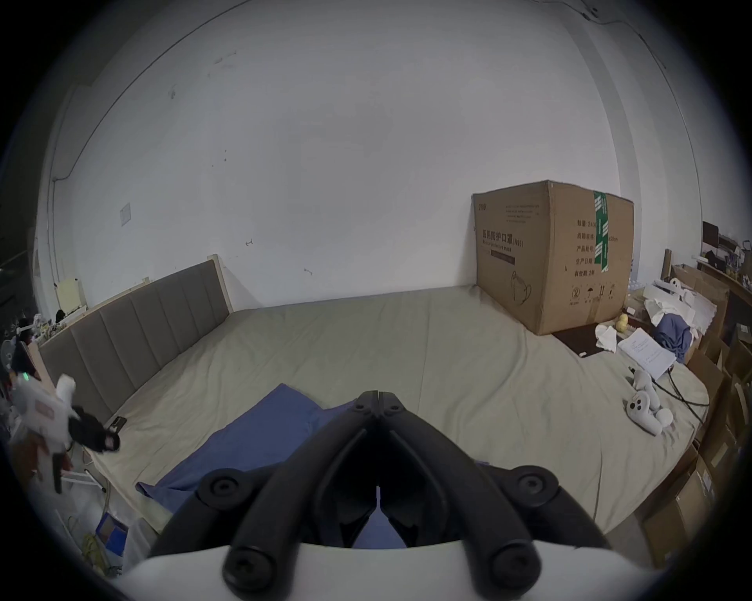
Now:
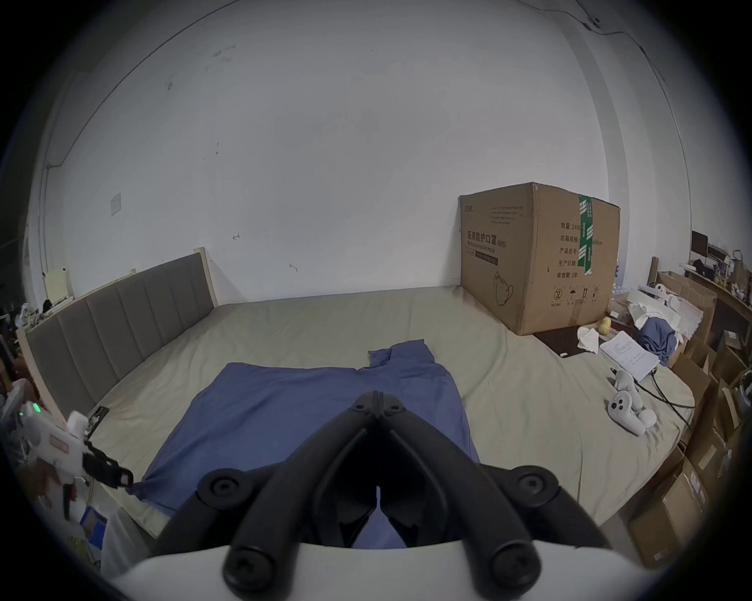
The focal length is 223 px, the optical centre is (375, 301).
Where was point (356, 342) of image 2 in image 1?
[374, 346]
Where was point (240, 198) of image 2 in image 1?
[251, 205]
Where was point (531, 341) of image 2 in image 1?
[550, 341]
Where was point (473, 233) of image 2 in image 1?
[488, 231]
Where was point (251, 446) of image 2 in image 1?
[272, 455]
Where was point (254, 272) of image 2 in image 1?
[269, 277]
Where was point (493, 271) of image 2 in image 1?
[510, 271]
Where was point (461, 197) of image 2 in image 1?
[474, 196]
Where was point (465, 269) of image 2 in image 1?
[481, 268]
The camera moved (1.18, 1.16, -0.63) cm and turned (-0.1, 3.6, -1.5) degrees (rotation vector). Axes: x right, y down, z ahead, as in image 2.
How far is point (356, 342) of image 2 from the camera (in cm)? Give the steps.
Match in image 1: (374, 346)
Lens distortion: small
With the camera's turn undone = (374, 346) rotated by (0.1, -3.6, 1.5) degrees = (359, 345)
Parallax in x = 359 - 356 = 3 px, too small to triangulate
Depth by eye ≈ 69.9 cm
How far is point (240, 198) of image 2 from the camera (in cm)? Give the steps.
Match in image 1: (251, 205)
Lens distortion: too large to triangulate
Depth by eye ≈ 100.5 cm
